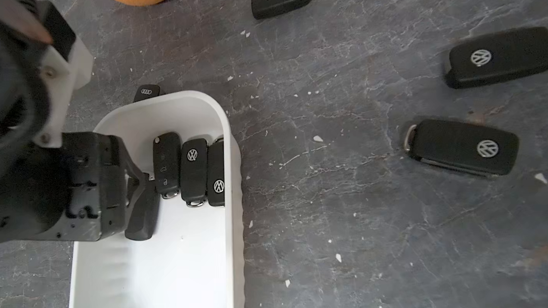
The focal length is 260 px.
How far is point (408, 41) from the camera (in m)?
0.239
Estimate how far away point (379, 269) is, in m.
0.218
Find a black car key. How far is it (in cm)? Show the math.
Location: (499, 57)
Edges: (497, 33), (507, 80)
Apparent size = sqrt((507 - 497)^2 + (80 - 33)^2) = 48 px
True size: about 3.6 cm
Depth = focal length * true size / apparent size = 260 * 3.6 / 48 = 19.5 cm
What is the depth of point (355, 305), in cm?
21.9
